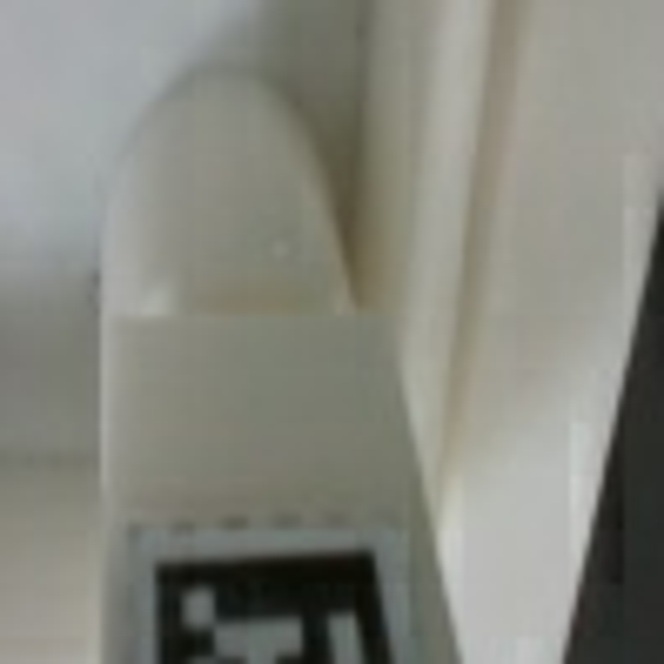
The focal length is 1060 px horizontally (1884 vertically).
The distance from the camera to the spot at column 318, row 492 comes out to 10.2 cm.
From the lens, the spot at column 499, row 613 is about 14.5 cm away.
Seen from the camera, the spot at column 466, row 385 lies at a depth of 13.4 cm.
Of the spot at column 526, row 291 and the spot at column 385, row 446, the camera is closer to the spot at column 385, row 446.
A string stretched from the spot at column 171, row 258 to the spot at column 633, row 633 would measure 10.1 cm.
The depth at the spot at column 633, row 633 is 19.1 cm.
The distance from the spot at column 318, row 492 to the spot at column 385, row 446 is 0.9 cm.
